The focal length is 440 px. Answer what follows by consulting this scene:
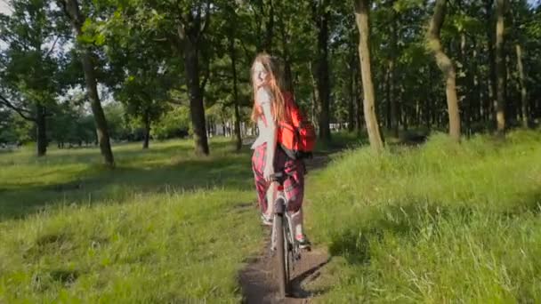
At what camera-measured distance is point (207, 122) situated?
66.8 metres

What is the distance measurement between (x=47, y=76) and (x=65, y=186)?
15.1m

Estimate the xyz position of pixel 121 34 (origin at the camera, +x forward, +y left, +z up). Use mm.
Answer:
(15211, 5109, 4042)

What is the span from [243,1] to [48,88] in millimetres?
15523

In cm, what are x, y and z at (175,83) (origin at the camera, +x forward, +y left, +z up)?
(2722, 581, 423)

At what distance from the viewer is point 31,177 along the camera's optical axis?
690 inches

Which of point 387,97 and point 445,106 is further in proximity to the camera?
point 445,106

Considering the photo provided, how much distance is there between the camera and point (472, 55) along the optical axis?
124ft

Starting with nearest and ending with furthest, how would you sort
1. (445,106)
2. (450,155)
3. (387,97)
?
(450,155)
(387,97)
(445,106)

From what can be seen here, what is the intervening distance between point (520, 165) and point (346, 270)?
589 cm

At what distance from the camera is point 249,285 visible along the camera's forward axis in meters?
4.68

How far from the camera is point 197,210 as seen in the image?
805cm

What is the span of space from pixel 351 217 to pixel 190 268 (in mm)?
2541

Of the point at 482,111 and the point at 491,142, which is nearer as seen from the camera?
the point at 491,142

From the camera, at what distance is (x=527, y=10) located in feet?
72.3

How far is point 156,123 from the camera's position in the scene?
1967 inches

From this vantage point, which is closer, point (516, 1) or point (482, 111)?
point (516, 1)

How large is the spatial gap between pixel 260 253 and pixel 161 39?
651 inches

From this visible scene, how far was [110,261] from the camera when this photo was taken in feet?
17.0

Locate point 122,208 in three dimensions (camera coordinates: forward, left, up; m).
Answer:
(8.02, 2.68, -1.02)

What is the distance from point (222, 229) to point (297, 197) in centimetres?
274

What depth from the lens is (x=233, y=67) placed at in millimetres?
27172

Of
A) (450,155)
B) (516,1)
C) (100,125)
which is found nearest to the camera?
(450,155)
